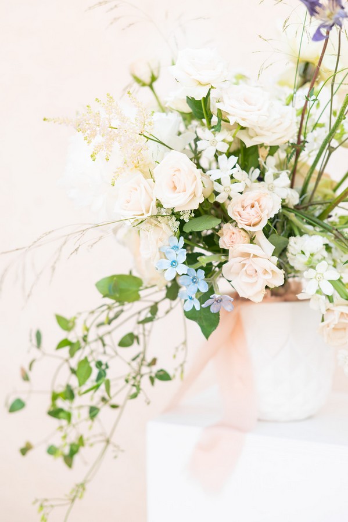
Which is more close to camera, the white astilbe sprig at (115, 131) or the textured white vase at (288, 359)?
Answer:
The white astilbe sprig.
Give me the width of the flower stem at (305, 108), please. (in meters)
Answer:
0.004 meters.
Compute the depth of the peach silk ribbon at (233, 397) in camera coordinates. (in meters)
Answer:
1.124 meters.
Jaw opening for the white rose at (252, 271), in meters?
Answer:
0.060 meters.
